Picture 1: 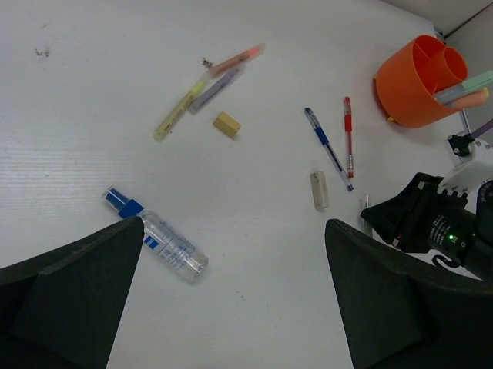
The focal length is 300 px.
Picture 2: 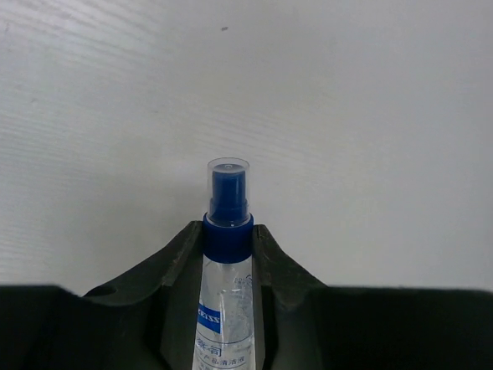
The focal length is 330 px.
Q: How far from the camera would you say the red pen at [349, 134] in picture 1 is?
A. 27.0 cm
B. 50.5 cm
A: B
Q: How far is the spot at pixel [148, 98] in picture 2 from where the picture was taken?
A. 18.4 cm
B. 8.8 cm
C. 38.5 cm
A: A
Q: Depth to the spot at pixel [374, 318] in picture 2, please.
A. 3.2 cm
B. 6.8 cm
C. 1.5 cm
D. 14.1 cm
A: A
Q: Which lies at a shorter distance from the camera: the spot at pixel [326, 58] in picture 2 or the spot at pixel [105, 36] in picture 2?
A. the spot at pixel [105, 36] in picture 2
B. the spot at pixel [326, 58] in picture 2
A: A
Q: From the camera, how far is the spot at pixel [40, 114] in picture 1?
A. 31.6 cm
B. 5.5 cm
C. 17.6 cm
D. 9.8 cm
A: A
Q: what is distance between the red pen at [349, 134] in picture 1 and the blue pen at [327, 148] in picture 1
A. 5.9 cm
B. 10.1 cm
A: A
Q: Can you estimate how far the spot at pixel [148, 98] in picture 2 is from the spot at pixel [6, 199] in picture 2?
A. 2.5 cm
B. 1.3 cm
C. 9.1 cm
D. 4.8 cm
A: C
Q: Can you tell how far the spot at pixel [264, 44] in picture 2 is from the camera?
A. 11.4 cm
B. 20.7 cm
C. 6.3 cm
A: B
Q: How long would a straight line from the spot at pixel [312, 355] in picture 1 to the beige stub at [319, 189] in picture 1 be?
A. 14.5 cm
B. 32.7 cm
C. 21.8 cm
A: C
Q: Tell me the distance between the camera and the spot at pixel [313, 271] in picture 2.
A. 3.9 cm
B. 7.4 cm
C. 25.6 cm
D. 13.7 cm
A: C
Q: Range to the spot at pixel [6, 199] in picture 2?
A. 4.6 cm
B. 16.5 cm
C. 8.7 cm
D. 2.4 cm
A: B
